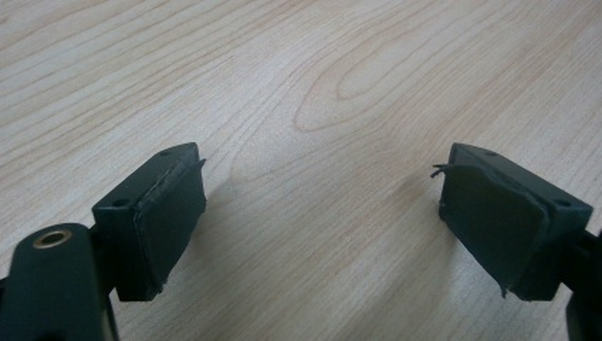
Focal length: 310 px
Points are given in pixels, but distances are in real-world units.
If I drew a straight line from the spot at column 298, row 257 to the spot at column 321, row 117, how long would it be? Roughly is fine.
Answer: 5 cm
If I drew a straight line from the spot at column 212, row 178 to the spot at column 534, row 114, how long would it be? Roughly is fine.
Answer: 12 cm
If I drew a straight line from the spot at column 422, row 91 to the spot at column 176, row 94, how long would it be? Roughly is fine.
Answer: 10 cm
Guess how far the spot at column 176, row 94 is from the lens. Roughly is fine.
Answer: 12 cm
Which object lies further away from the lens, the spot at column 534, row 114 or the spot at column 298, row 257?
Answer: The spot at column 534, row 114
Which one is deeper in the image, the spot at column 321, row 117 or the spot at column 371, row 318?
Answer: The spot at column 321, row 117
